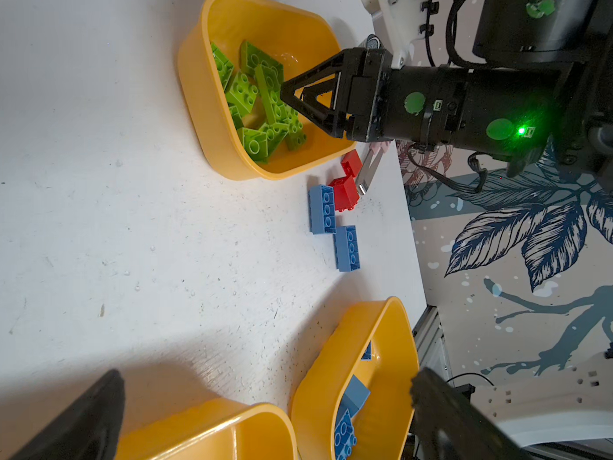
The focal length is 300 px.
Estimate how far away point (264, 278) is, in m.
0.343
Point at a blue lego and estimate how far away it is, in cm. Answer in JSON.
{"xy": [320, 194], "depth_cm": 40.6}
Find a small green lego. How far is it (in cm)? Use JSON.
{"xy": [227, 64], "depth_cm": 32.0}
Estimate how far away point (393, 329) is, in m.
0.470
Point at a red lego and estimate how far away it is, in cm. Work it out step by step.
Pixel: (347, 196)
Edge pixels: (341, 177), (349, 209)
Size in pixels = √((349 - 341)² + (209 - 177)²) = 33 px
True size ≈ 4.7 cm
Distance from the camera = focal length × true size / size in pixels = 300 × 4.7 / 33 = 42.7 cm
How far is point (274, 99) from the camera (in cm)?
35.6
